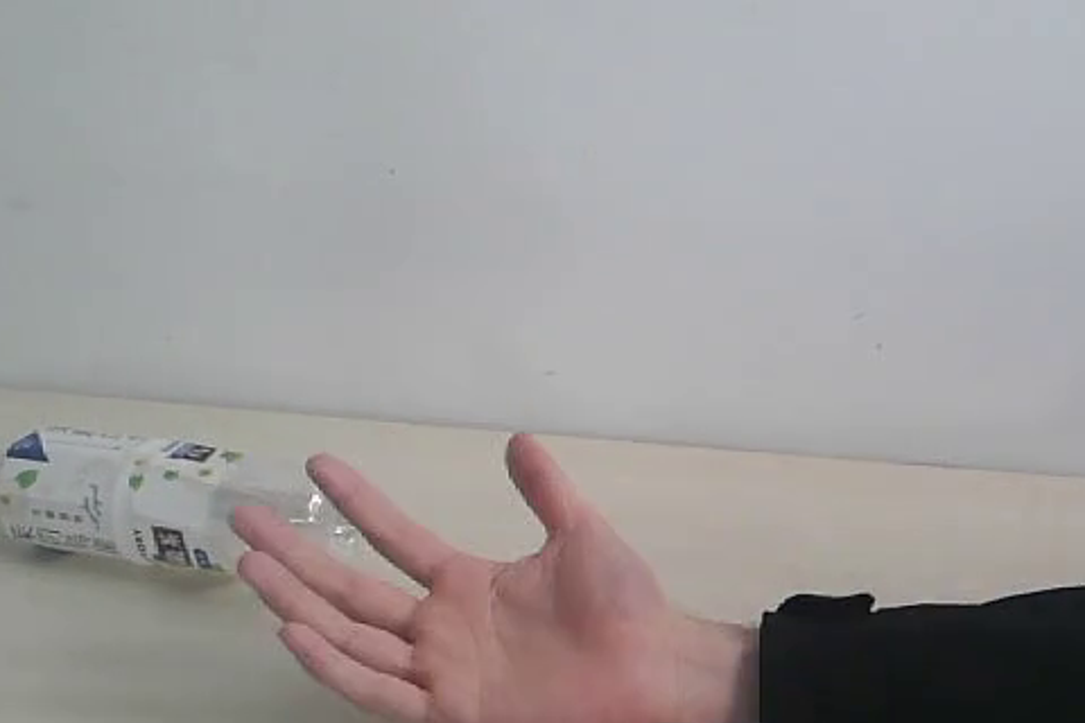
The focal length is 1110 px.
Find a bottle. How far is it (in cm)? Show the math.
Position in the image: (129, 498)
Endpoints: (168, 568), (181, 440)
Size in pixels = √((181 − 168)² + (568 − 440)²) = 129 px
Real size ≈ 6.5 cm
Depth = focal length × real size / size in pixels = 1110 × 6.5 / 129 = 55.9 cm
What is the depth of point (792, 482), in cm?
69.8
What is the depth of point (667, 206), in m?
0.648
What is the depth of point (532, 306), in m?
0.690
